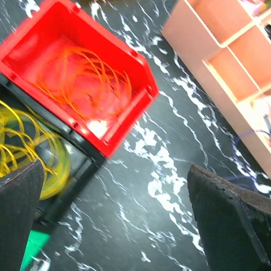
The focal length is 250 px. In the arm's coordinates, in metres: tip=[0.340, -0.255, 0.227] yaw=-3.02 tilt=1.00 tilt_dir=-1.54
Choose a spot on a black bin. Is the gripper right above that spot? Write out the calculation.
Black bin: at (51, 152)
Going straight down, the gripper lands at: (95, 166)
Error right in the picture ≈ -0.061 m
Error up in the picture ≈ 0.020 m
Picture right, in the arm's axes = (cos(yaw), sin(yaw)) = (cos(-3.02), sin(-3.02)) = (-0.993, -0.121)
Picture up, in the arm's axes = (-sin(yaw), cos(yaw)) = (0.121, -0.993)
Move = error right · picture right + error up · picture up = -0.061 · (-0.993, -0.121) + 0.020 · (0.121, -0.993) = (0.063, -0.012) m
Goal = tip + move = (0.340, -0.255) + (0.063, -0.012) = (0.403, -0.267) m
Distance to move = √(0.063² + (-0.012)²) = 0.064 m
Lined up (within 0.02 m)? 0.064 ≥ 0.02, so no
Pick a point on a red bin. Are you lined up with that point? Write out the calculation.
Red bin: at (74, 73)
Going straight down, the gripper lands at: (95, 166)
Error right in the picture ≈ -0.033 m
Error up in the picture ≈ 0.136 m
Picture right, in the arm's axes = (cos(yaw), sin(yaw)) = (cos(-3.02), sin(-3.02)) = (-0.993, -0.121)
Picture up, in the arm's axes = (-sin(yaw), cos(yaw)) = (0.121, -0.993)
Move = error right · picture right + error up · picture up = -0.033 · (-0.993, -0.121) + 0.136 · (0.121, -0.993) = (0.049, -0.131) m
Goal = tip + move = (0.340, -0.255) + (0.049, -0.131) = (0.389, -0.386) m
Distance to move = √(0.049² + (-0.131)²) = 0.140 m
Lined up (within 0.02 m)? 0.140 ≥ 0.02, so no
